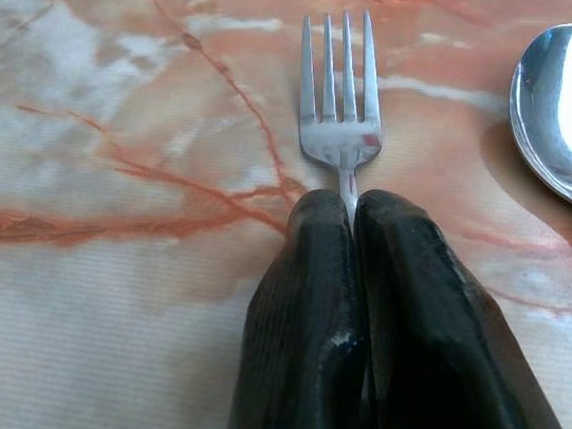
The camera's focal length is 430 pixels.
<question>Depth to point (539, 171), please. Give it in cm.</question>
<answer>Point (539, 171) sits about 12.0 cm away.</answer>
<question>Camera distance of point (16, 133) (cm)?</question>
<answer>It's roughly 13.2 cm from the lens.</answer>
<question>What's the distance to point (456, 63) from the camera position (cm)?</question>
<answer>Roughly 13.8 cm.</answer>
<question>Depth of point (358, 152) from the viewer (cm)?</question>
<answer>Roughly 13.1 cm.</answer>
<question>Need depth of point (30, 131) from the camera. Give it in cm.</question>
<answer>13.3 cm or so.</answer>
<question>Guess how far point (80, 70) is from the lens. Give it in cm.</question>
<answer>Around 15.1 cm.</answer>
